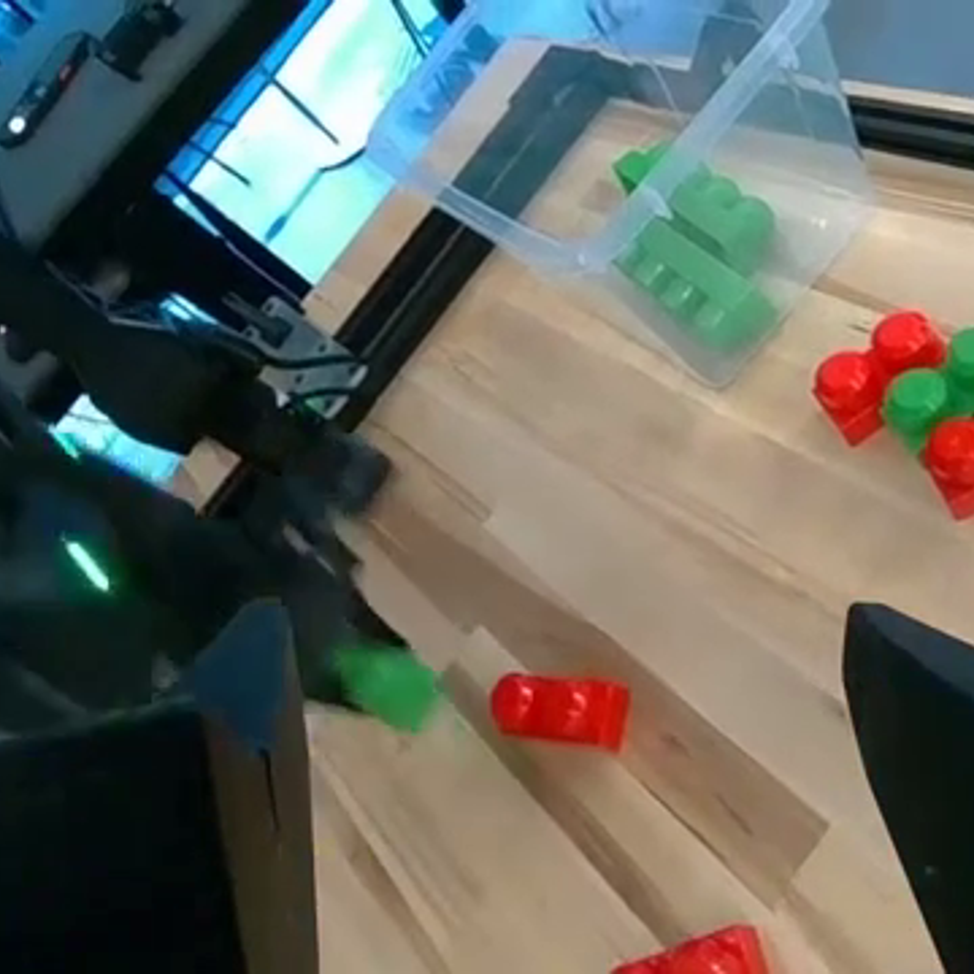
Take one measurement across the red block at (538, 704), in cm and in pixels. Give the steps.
Real span ≈ 7.0 cm
Opposite edges: (490, 697), (627, 718)
Span in the image = sqrt((627 - 490)^2 + (718 - 697)^2) = 139 px
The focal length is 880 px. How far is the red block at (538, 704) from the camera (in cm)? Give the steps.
Distance from the camera = focal length * real span / span in the image = 880 * 7.0 / 139 = 44.3 cm
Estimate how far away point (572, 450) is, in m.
0.539
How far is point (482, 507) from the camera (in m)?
0.558
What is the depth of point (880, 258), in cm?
48.0
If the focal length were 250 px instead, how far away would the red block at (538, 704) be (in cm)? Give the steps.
Distance from the camera = focal length * real span / span in the image = 250 * 7.0 / 139 = 12.6 cm
